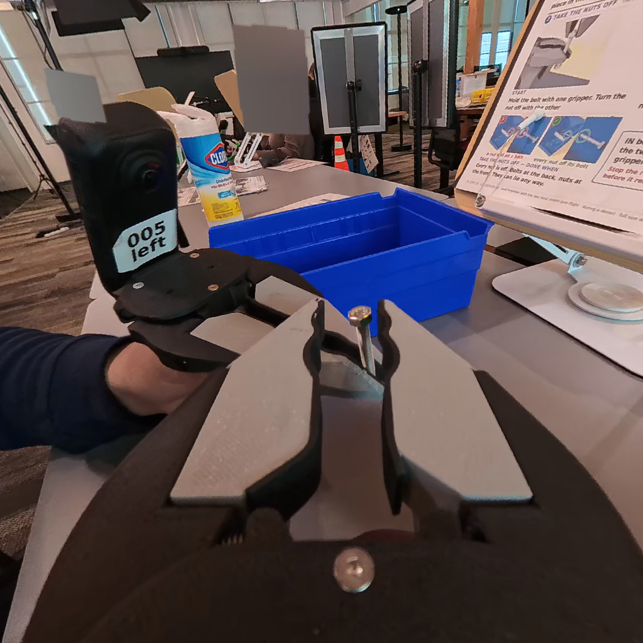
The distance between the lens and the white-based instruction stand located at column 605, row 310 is 33.6 centimetres.
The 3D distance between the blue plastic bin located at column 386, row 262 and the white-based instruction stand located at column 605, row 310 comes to 24.5 centimetres.
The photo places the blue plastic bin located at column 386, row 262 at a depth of 32.2 centimetres.
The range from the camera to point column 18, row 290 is 294.0 centimetres.
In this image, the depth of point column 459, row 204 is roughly 39.5 centimetres.
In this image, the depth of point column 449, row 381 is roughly 8.7 centimetres.
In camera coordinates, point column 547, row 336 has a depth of 33.1 centimetres.
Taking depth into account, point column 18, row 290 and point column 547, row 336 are 366.8 centimetres apart.
